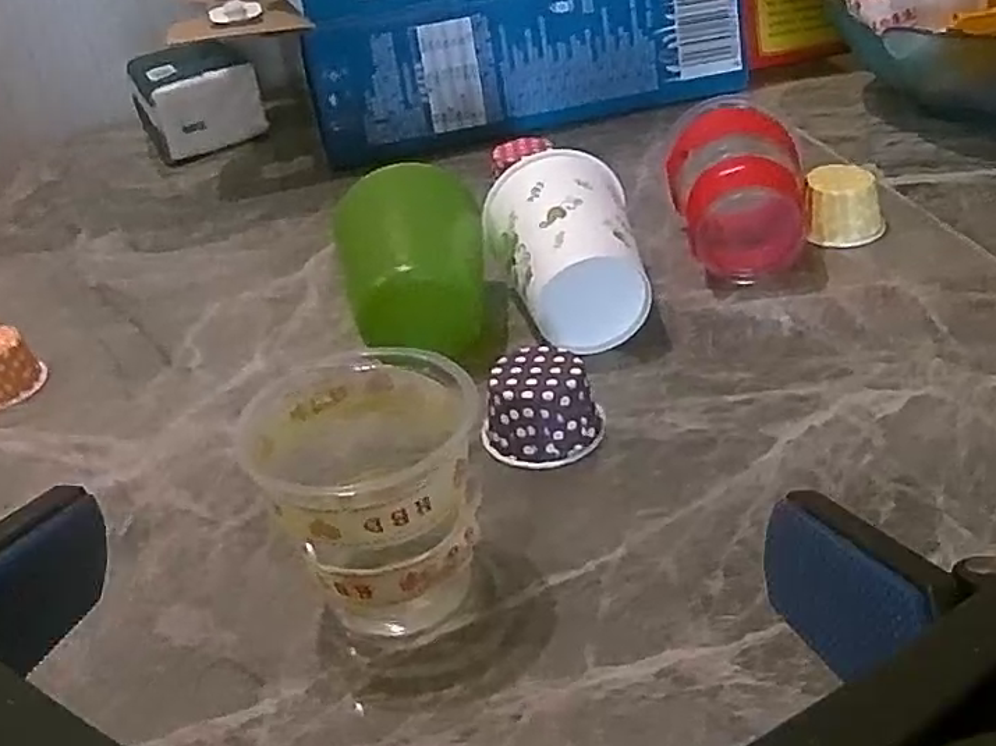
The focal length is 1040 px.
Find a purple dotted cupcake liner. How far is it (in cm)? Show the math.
Location: (545, 407)
Opposite edges: (543, 343), (543, 469)
Span in the image = 469 - 343 = 126 px
Physical span ≈ 5.0 cm
Distance = focal length * physical span / span in the image = 1040 * 5.0 / 126 = 41.3 cm
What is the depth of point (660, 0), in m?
0.696
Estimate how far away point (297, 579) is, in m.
0.357
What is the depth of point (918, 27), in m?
0.583
